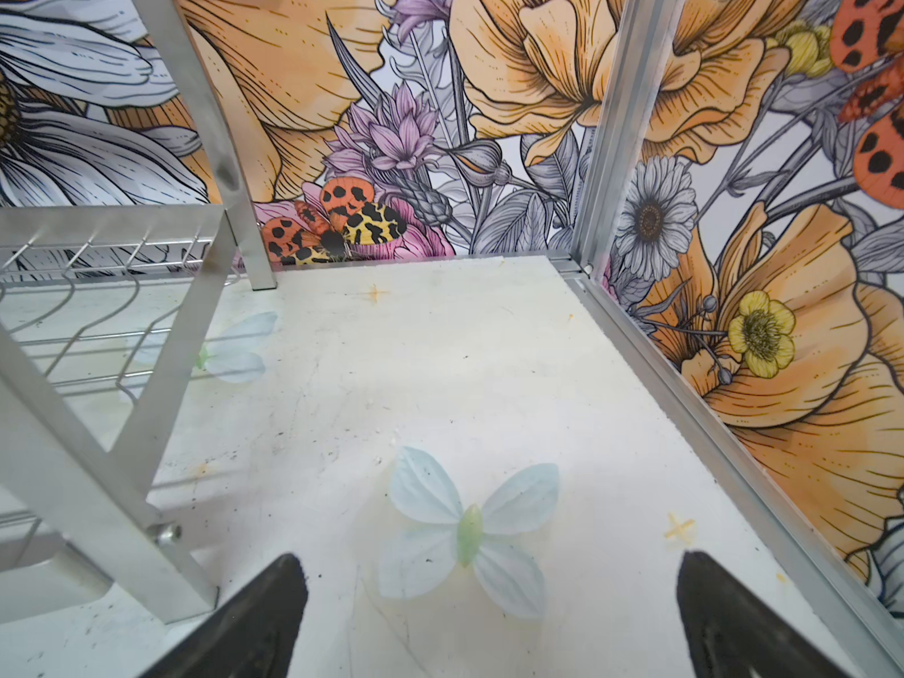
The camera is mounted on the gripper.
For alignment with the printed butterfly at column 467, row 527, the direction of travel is left.
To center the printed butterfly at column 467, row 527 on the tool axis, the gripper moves 0.4 in to the left and 3.5 in down.
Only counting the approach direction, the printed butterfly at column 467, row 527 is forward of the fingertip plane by 3.5 in.
